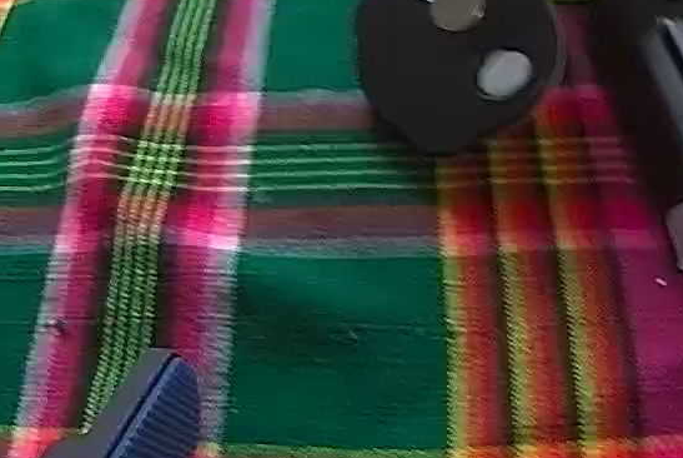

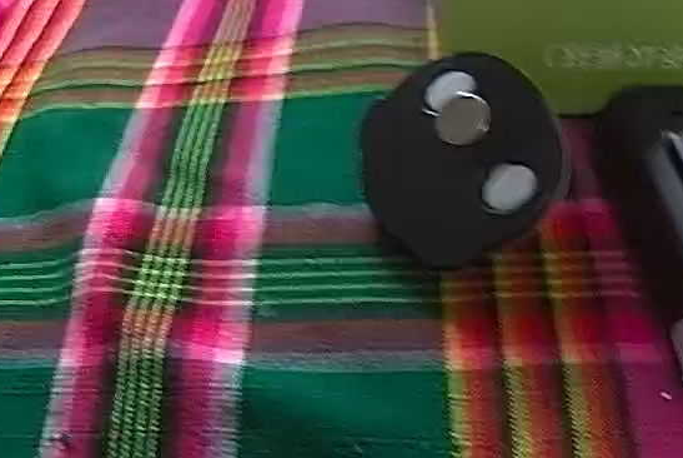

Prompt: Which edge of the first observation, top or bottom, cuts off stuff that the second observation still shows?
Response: top

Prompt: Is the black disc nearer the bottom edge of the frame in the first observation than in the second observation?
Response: no

